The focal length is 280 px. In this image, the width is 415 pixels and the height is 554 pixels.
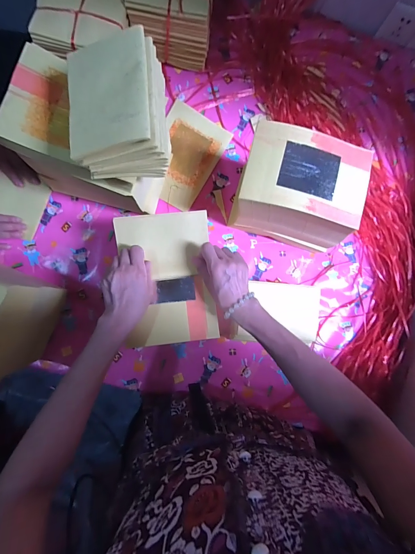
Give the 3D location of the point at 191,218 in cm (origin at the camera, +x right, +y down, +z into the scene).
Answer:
(-2.9, -10.4, 49.0)

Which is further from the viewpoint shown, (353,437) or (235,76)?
(235,76)

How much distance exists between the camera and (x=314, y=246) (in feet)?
2.04

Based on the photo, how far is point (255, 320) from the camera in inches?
16.99

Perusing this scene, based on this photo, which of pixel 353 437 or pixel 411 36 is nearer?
pixel 353 437

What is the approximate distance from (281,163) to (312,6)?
0.52m

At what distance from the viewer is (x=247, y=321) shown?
43.4 cm

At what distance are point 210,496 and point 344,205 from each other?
0.48 meters

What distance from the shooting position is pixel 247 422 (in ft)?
1.49

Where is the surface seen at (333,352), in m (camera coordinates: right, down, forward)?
(0.294, 0.176, 0.642)

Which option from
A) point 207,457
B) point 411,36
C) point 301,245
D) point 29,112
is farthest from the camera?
point 411,36

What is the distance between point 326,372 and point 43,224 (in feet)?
2.07

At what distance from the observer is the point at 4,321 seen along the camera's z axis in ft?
1.27

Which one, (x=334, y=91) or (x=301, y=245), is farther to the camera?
(x=334, y=91)

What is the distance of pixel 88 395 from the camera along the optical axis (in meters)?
0.36

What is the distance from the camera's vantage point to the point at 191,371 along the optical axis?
2.016ft

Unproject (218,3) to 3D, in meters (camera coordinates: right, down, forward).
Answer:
(0.028, -0.676, 0.680)

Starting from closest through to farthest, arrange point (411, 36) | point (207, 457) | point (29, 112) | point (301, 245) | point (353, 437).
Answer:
point (207, 457) < point (353, 437) < point (29, 112) < point (301, 245) < point (411, 36)

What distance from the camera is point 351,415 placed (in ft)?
1.12

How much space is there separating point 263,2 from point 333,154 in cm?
46.3

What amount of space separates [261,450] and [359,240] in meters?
0.55

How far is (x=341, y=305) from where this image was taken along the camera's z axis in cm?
66.1

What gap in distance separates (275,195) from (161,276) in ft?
0.82
